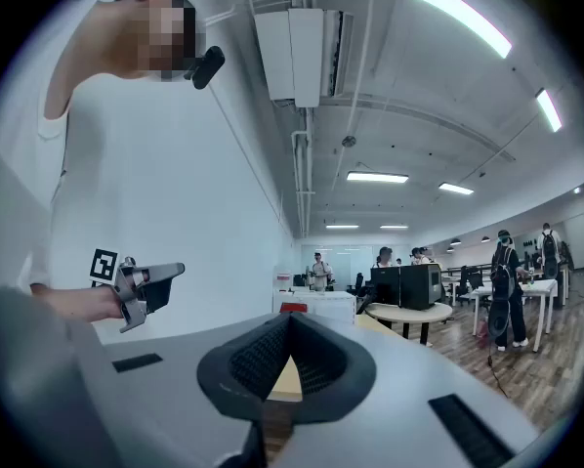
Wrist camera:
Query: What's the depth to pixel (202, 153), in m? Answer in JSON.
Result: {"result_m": 0.65}
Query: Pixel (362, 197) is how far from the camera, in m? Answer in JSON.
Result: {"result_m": 4.91}
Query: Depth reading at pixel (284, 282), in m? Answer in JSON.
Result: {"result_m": 2.25}
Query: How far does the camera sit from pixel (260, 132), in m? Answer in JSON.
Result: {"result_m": 1.64}
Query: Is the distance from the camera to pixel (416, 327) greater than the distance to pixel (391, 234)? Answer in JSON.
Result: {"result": false}
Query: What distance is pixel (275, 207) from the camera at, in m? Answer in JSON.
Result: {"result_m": 2.52}
